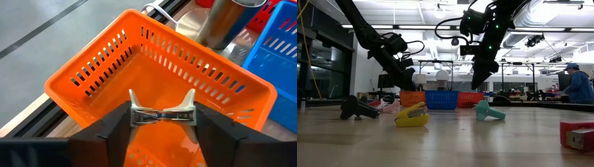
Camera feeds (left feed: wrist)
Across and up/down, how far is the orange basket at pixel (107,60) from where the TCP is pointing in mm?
left 57; up 25
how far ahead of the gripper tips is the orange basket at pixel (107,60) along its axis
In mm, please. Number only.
66
